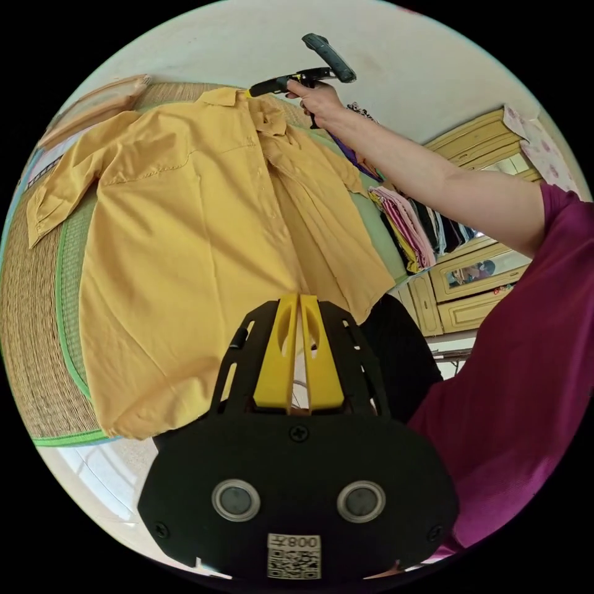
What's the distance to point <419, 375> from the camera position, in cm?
39.3cm
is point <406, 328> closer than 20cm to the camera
no
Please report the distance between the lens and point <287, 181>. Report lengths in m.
0.402m
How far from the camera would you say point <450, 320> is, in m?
1.514m
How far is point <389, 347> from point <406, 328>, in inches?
3.4in
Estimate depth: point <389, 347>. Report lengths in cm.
46.0cm
